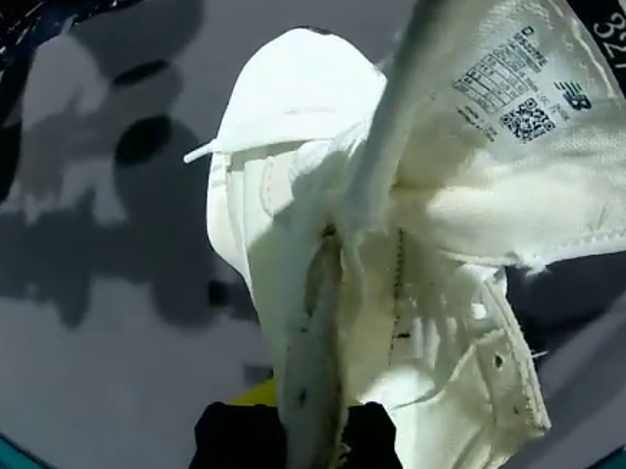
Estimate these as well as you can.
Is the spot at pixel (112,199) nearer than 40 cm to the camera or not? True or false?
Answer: true
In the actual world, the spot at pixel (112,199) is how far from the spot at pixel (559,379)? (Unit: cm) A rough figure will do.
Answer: Roughly 46 cm.
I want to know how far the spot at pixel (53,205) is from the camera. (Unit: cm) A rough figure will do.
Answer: The depth is 23 cm.
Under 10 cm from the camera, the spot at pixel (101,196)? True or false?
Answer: false
